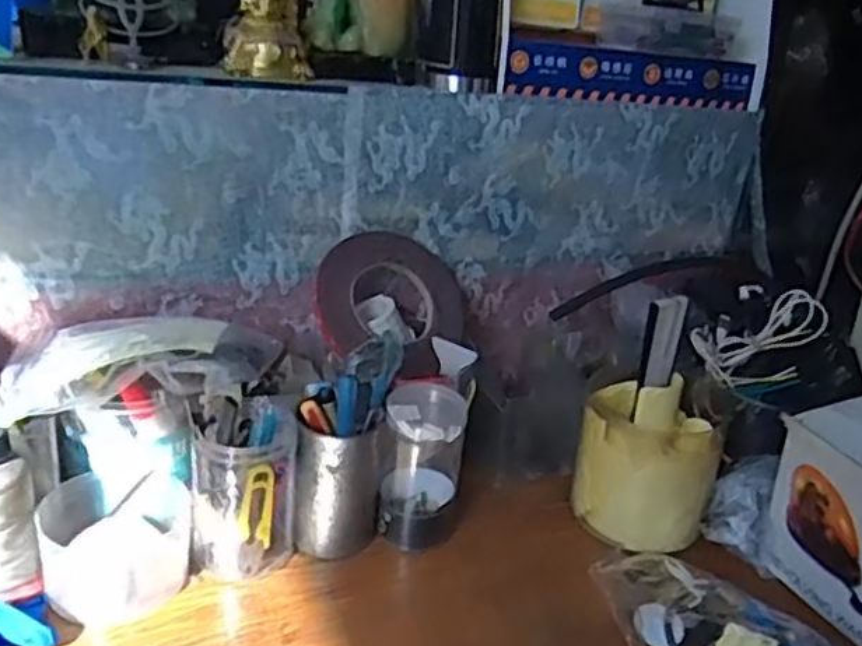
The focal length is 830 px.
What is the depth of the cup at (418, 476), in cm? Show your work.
Opposite edges: (430, 380), (412, 552)
Real size ≈ 14.1 cm
Size in the image = √((430 − 412)² + (552 − 380)²) = 173 px
Depth = focal length × real size / size in the image = 830 × 14.1 / 173 = 67.6 cm
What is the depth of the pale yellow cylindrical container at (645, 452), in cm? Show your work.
Opposite edges: (676, 374), (676, 553)
Real size ≈ 15.9 cm
Size in the image = 553 − 374 = 179 px
Depth = focal length × real size / size in the image = 830 × 15.9 / 179 = 73.7 cm
